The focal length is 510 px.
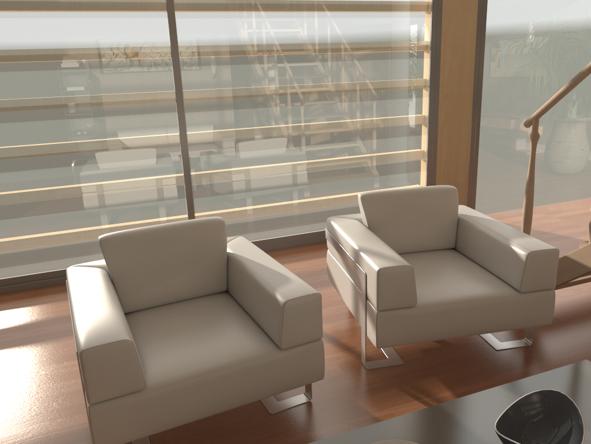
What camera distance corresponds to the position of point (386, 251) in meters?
2.38

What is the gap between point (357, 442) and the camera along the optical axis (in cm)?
157

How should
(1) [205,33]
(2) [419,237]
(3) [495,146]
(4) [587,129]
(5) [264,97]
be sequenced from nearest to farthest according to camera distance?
1. (2) [419,237]
2. (1) [205,33]
3. (5) [264,97]
4. (3) [495,146]
5. (4) [587,129]

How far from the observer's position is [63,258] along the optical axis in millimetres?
3683

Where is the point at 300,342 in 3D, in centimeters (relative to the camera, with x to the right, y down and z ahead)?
(2, 47, 199)

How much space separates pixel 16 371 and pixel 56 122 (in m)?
1.67

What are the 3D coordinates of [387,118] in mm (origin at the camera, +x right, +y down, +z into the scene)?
(776, -868, 4315)

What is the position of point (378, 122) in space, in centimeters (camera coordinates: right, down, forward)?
(69, -83, 429)

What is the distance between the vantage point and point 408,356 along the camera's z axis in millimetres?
2585

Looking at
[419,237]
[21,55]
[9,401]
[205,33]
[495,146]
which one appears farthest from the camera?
[495,146]

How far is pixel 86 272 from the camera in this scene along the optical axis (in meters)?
2.29

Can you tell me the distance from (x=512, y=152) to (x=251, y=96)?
104 inches

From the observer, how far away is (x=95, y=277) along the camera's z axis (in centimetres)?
222

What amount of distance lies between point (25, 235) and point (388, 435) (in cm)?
297

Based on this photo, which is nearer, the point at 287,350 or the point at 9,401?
the point at 287,350

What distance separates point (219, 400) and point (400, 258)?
3.25ft

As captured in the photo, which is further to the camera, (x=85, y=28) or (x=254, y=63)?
(x=254, y=63)

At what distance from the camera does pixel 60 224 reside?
3.62 metres

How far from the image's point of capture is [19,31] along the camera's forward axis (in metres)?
3.25

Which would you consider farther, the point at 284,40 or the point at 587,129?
the point at 587,129

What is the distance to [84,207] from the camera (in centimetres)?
365

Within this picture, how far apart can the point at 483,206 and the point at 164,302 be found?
3.58 meters

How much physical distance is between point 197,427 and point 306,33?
9.59 feet
